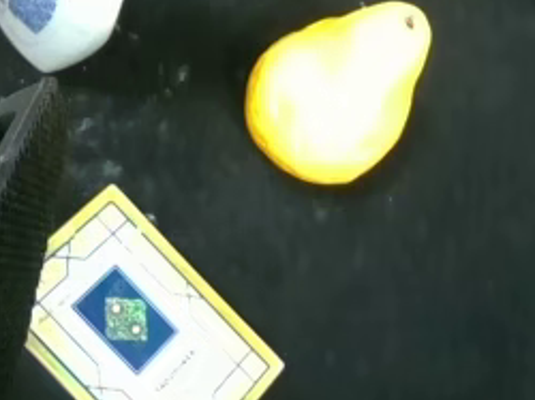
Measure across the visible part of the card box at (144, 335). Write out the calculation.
Real size ≈ 5.9 cm
Edges: (78, 398), (201, 282)
Apparent size = sqrt((201 - 78)^2 + (398 - 282)^2) = 169 px
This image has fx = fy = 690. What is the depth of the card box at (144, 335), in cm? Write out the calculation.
Depth = focal length * real size / apparent size = 690 * 5.9 / 169 = 24.1 cm
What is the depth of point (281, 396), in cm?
27.6
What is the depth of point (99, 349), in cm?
24.5
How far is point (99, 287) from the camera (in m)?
0.252
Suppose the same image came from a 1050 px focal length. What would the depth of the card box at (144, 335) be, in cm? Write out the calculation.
Depth = focal length * real size / apparent size = 1050 * 5.9 / 169 = 36.7 cm
